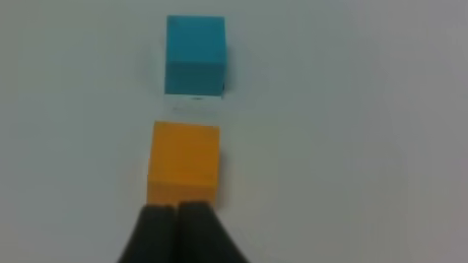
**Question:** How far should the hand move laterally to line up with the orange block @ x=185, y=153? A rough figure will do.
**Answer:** 1 in right

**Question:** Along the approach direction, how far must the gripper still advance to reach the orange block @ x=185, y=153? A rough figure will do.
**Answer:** around 9 in

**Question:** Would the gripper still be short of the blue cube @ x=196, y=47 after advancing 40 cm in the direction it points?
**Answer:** no

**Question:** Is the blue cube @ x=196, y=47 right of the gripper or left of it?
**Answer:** right

